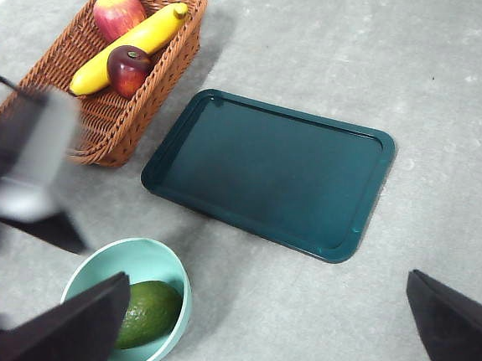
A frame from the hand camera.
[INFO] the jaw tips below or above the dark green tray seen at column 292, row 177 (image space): below
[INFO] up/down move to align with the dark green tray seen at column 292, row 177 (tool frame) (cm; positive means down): +6
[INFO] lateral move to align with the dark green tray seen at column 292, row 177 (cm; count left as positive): -3
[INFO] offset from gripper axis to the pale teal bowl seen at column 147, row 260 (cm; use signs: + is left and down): (+12, +13)
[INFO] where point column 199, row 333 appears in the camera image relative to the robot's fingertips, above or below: below
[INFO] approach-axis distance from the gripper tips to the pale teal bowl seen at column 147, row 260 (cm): 23
